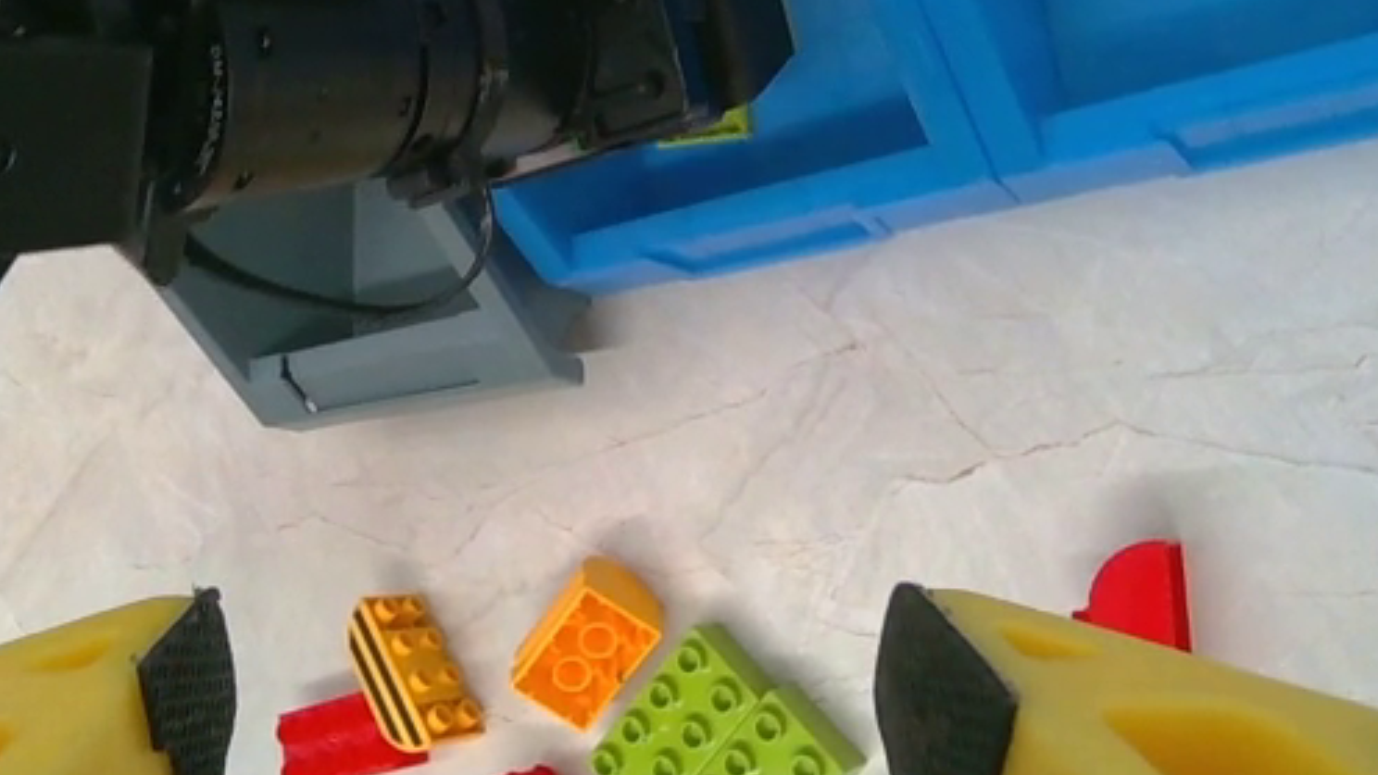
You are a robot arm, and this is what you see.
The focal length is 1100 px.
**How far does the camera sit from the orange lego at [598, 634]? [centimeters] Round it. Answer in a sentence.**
The orange lego at [598, 634] is at a depth of 38 centimeters.

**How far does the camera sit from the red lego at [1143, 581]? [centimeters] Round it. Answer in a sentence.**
The red lego at [1143, 581] is at a depth of 27 centimeters.

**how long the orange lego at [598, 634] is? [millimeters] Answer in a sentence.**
From one end to the other, the orange lego at [598, 634] is roughly 55 millimeters.

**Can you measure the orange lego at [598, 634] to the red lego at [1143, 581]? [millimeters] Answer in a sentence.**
Between the orange lego at [598, 634] and the red lego at [1143, 581], the distance is 174 millimeters.

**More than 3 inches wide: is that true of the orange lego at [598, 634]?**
No.

